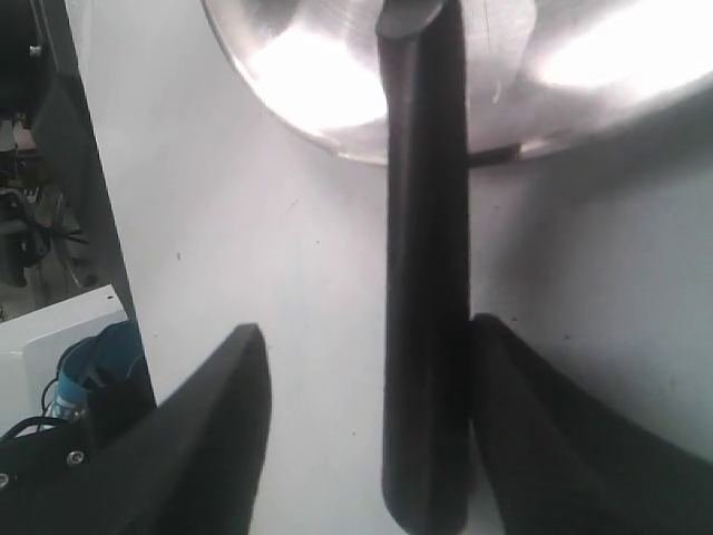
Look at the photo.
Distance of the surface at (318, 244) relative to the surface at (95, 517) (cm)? around 11.2 cm
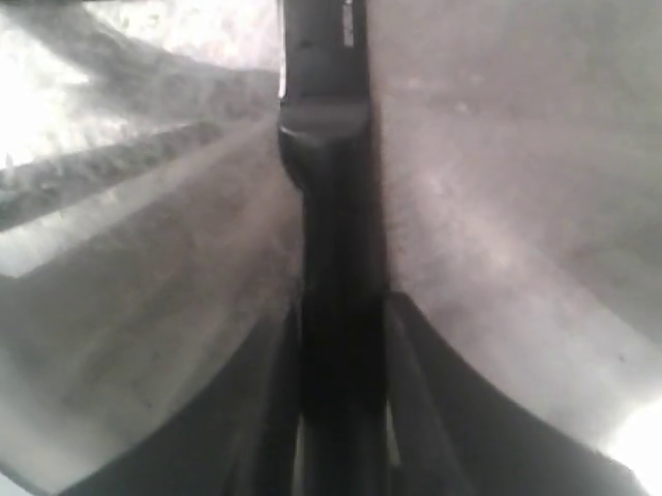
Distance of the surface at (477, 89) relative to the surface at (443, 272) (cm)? around 4.5 cm
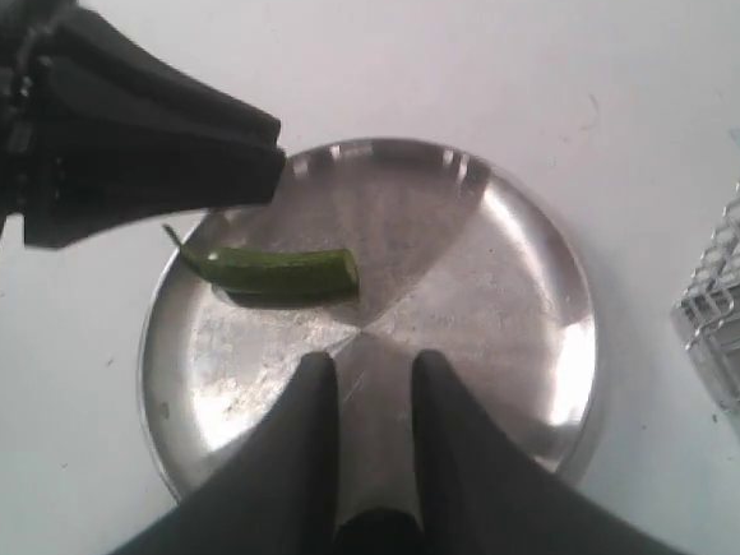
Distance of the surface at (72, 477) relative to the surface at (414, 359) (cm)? around 32.1 cm
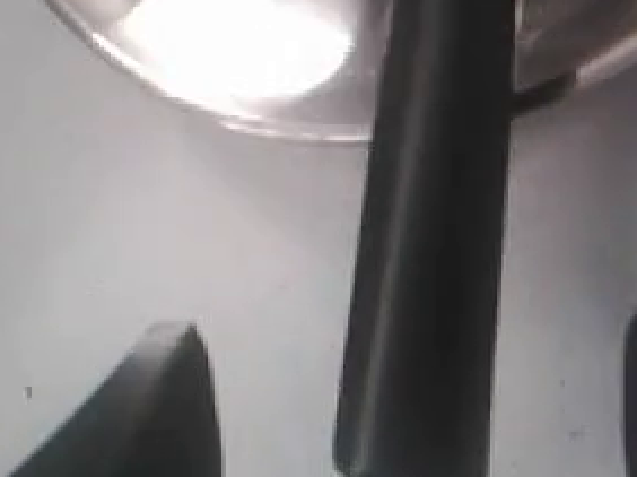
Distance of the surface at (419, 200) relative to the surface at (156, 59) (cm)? around 9.4 cm
